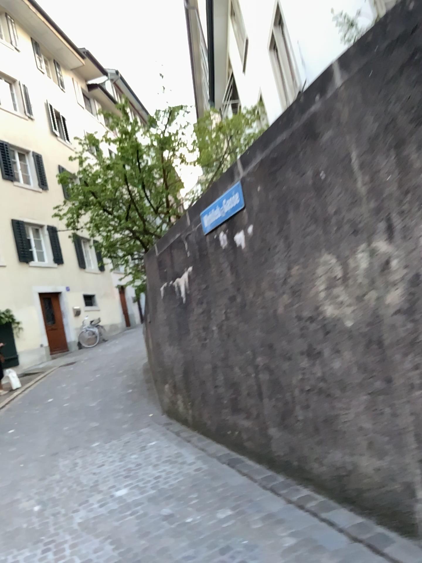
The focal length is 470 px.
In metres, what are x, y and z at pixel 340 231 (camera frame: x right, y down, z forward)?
(0.72, -0.24, 2.59)

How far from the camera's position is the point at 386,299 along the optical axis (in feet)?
7.56

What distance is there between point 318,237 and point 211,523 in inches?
73.9

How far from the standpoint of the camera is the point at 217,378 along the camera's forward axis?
4.31 meters

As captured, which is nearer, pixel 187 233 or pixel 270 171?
pixel 270 171

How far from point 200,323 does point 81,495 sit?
1.81 meters

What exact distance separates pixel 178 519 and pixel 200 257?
2307 millimetres

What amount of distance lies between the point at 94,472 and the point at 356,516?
2699 millimetres

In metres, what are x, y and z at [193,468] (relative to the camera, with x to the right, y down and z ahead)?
(-0.14, 1.61, 3.94)

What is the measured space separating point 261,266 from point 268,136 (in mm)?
906

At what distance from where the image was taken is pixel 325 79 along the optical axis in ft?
8.58

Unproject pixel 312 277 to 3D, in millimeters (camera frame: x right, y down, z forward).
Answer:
(621, 10, 2871)

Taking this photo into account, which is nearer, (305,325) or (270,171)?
(305,325)

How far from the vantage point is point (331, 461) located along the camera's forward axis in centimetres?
280

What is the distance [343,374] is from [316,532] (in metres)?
0.86

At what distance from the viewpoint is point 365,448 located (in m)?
2.52

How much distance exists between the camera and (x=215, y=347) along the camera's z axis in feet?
14.1

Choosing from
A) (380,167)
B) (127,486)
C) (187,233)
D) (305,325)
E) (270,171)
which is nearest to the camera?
(380,167)

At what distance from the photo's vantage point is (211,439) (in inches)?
180

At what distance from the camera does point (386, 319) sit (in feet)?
7.58

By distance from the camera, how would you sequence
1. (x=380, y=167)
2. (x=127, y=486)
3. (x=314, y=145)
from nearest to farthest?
1. (x=380, y=167)
2. (x=314, y=145)
3. (x=127, y=486)

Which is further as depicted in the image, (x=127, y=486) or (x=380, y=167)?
(x=127, y=486)

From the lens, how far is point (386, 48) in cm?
218
